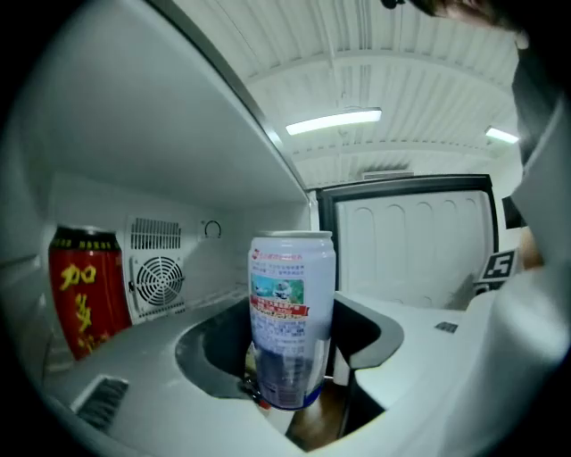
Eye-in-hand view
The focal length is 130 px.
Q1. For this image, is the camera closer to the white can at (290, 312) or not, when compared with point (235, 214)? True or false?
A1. True.

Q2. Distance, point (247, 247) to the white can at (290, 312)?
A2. 27.0 cm.

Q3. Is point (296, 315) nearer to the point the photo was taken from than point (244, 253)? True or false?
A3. True.

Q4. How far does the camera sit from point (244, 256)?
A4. 32.6 cm.

